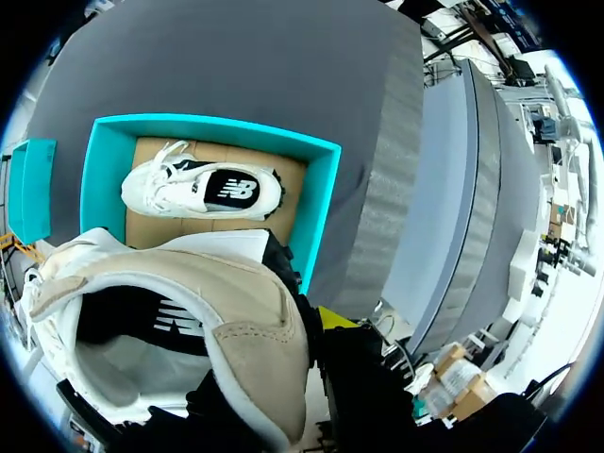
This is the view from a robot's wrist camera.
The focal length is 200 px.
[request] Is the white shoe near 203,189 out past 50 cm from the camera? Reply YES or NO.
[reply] NO
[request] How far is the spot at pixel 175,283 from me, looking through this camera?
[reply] 6.9 cm
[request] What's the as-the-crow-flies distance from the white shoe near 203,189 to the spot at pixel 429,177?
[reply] 79.9 cm
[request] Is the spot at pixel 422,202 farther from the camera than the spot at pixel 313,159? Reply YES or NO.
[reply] YES
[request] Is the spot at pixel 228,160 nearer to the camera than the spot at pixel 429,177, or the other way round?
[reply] the spot at pixel 228,160
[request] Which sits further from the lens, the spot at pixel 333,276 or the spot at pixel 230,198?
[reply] the spot at pixel 333,276
